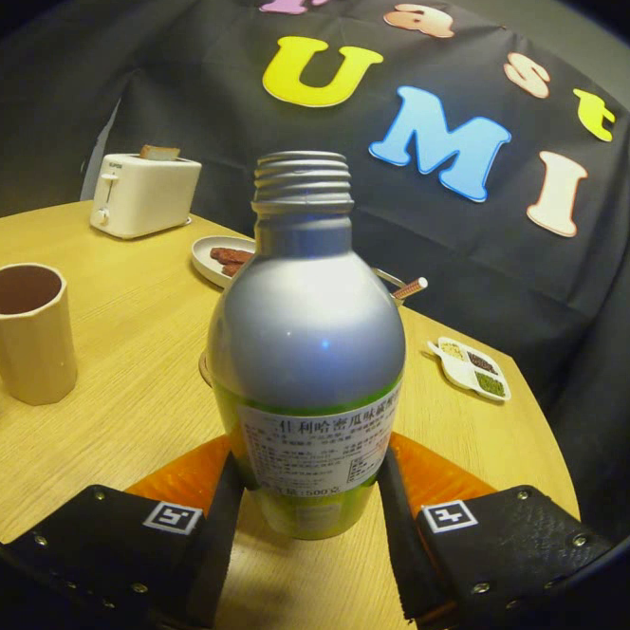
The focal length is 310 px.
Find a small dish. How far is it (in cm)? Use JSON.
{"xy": [470, 367], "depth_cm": 47.0}
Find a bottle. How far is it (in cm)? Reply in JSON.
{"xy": [305, 336], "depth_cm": 7.6}
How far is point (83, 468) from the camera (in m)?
0.16
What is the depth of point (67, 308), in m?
0.18
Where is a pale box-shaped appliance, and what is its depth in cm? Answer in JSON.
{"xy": [144, 187], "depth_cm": 45.5}
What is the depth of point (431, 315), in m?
0.76
